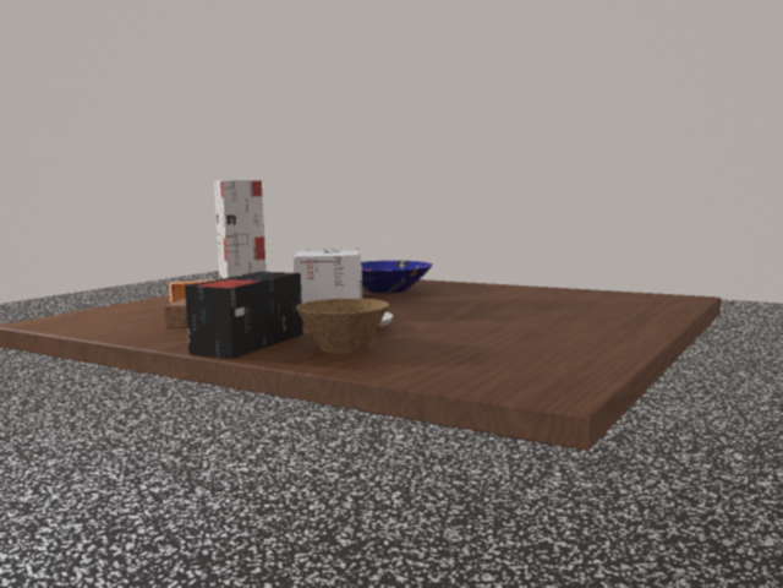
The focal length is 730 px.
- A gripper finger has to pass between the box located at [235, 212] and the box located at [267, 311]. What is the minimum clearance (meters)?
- 0.201 m
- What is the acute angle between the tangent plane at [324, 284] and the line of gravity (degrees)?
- 0°
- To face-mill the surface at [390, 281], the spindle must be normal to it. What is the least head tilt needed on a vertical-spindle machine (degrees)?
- 43°
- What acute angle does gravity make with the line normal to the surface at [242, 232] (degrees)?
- 90°
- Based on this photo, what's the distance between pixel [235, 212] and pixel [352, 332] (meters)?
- 0.415 m
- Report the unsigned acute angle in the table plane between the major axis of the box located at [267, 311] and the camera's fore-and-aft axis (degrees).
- 27°
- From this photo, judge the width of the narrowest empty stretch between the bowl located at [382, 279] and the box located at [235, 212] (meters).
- 0.152 m
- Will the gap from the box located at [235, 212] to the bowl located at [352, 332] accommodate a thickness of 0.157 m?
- Yep
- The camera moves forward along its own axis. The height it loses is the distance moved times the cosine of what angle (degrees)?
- 81°
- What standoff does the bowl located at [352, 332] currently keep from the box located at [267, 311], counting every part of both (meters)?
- 0.036 m
